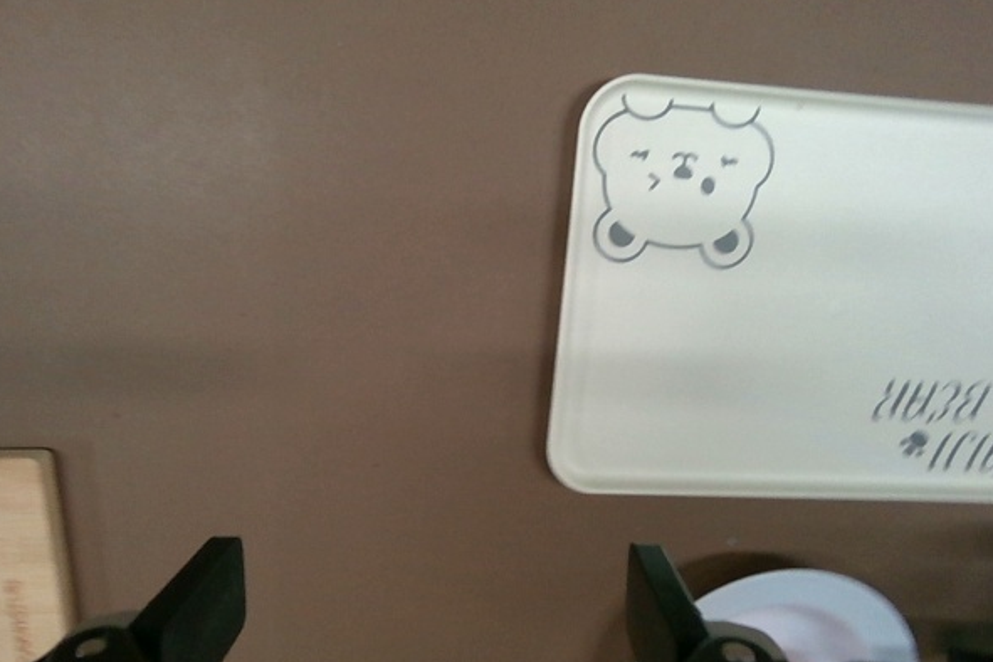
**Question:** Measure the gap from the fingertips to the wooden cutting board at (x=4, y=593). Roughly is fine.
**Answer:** 0.40 m

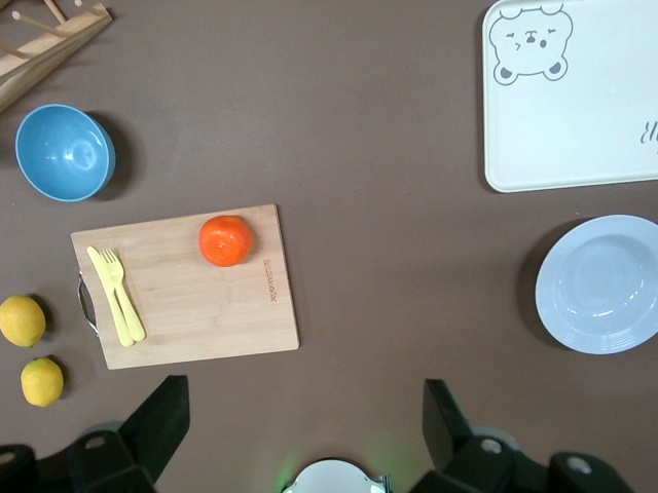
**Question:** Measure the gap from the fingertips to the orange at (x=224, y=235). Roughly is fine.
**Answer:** 0.42 m

